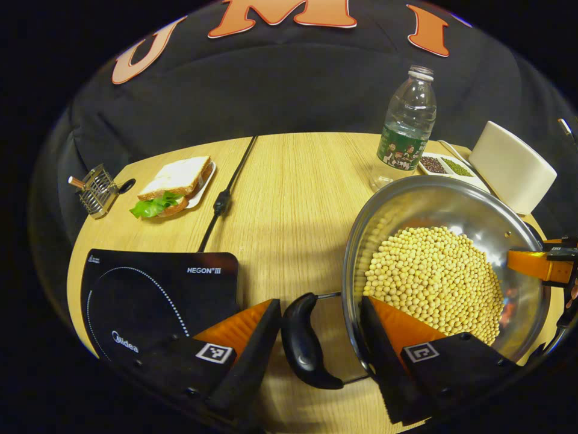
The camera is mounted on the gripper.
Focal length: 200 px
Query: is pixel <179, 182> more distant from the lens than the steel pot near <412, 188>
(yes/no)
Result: Yes
